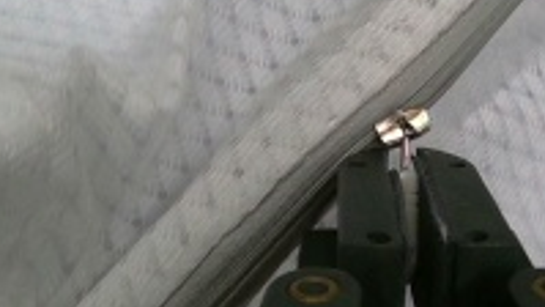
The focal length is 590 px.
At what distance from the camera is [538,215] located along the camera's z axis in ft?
0.431

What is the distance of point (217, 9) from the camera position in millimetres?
124

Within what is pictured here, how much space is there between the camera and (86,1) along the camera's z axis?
0.146m

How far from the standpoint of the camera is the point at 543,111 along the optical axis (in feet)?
0.456

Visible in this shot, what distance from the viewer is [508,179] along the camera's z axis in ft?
0.434
